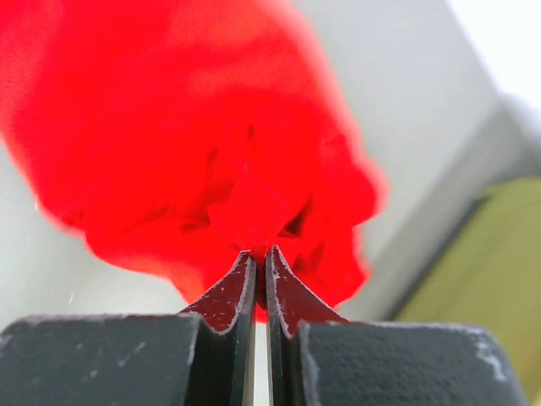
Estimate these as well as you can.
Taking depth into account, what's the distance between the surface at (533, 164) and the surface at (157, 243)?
46.7 centimetres

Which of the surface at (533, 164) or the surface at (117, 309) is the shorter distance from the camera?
The surface at (117, 309)

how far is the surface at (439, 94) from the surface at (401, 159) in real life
8.2 centimetres

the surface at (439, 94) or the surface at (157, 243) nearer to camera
The surface at (157, 243)

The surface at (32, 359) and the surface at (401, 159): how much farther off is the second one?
31.5 centimetres

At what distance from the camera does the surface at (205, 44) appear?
24.9 centimetres

